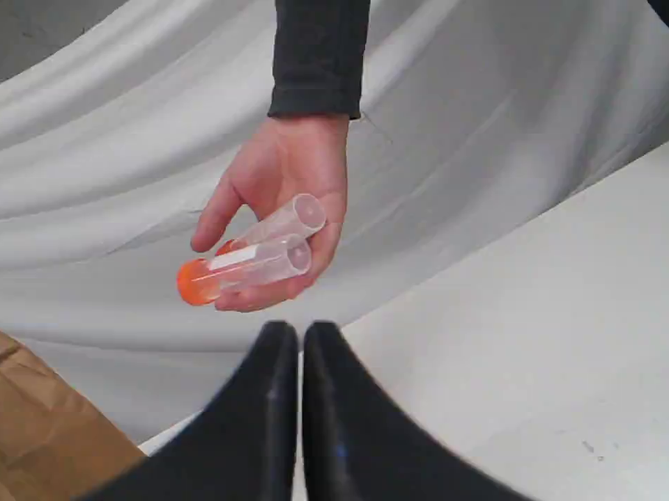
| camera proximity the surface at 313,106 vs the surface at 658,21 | The surface at 313,106 |
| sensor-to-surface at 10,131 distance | 1.3 m |
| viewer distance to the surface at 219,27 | 1.2 m |
